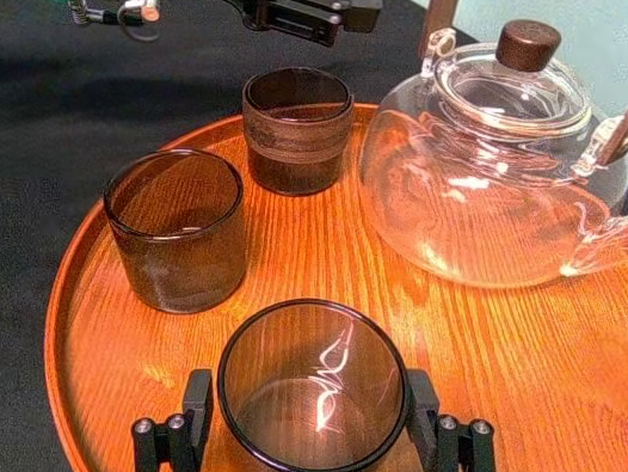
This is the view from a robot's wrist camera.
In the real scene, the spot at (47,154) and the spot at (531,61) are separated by 13 in, point to point.
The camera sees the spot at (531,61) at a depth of 9 in.
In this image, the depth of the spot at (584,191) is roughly 9 in.
